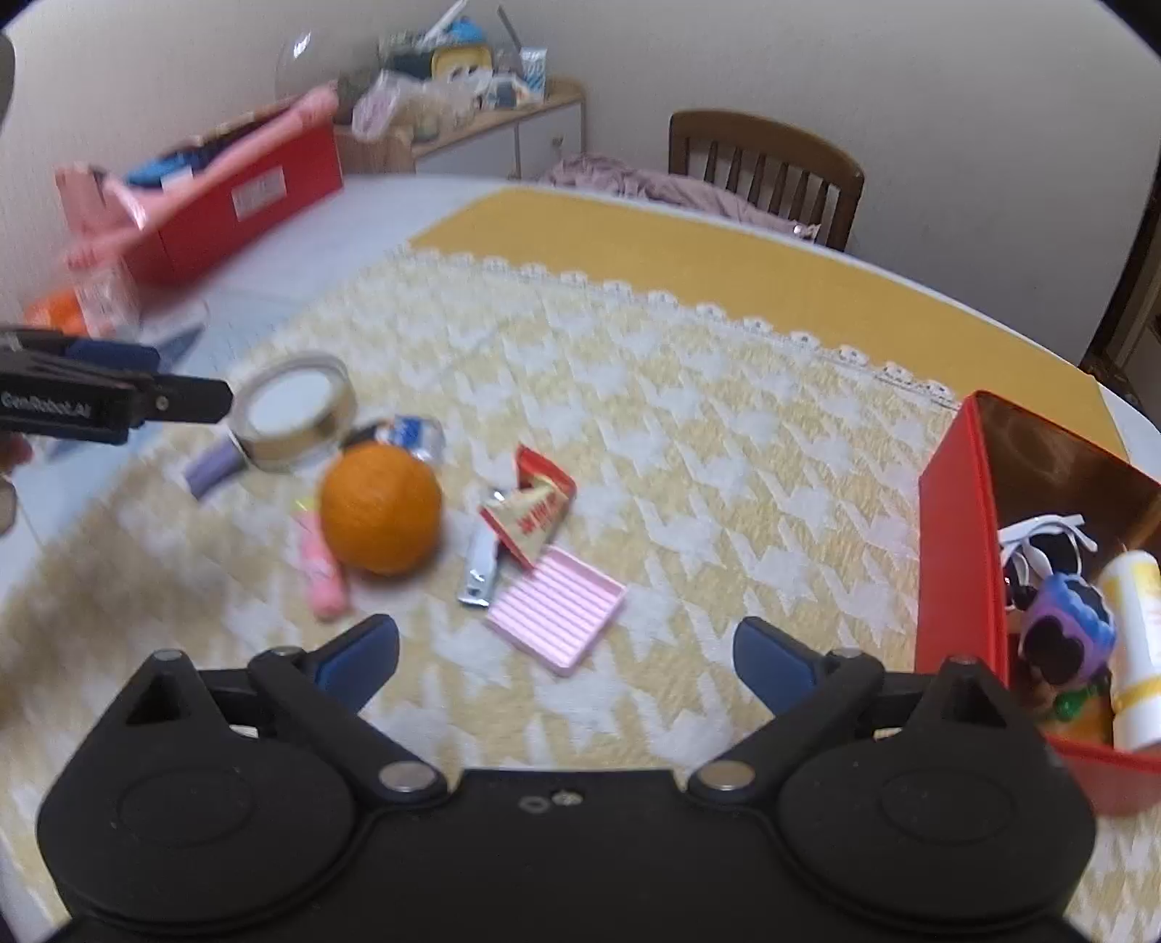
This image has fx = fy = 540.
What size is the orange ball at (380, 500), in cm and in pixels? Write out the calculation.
Physical size ≈ 5.1 cm
Endpoints: (373, 572), (386, 445)
Apparent size = √((386 − 373)² + (572 − 445)²) = 128 px
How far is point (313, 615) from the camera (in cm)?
21.2
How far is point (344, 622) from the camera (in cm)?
21.0
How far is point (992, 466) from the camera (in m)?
0.24
